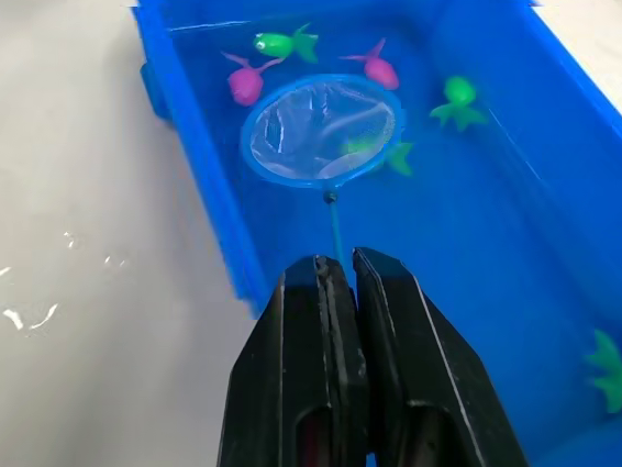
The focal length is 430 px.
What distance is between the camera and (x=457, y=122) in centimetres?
25.1

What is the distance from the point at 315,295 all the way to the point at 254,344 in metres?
0.013

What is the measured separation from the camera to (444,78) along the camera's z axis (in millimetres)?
264

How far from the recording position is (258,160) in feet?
0.591

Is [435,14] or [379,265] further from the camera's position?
[435,14]

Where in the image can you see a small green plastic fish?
[401,159]

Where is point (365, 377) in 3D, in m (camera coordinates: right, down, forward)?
(0.008, 0.020, 0.060)

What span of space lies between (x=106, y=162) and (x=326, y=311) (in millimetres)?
193

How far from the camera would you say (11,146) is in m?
0.221

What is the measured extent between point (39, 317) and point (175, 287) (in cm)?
5.8

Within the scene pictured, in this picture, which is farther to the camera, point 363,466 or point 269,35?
point 269,35

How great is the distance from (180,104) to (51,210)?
0.290 ft

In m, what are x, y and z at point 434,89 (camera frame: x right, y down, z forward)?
(0.076, -0.088, 0.261)

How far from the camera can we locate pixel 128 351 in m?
0.180

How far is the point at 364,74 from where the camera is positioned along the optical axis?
0.823 ft

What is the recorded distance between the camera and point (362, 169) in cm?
18.5

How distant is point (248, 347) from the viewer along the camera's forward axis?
68mm

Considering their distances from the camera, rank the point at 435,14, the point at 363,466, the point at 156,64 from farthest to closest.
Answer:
the point at 435,14 > the point at 156,64 > the point at 363,466
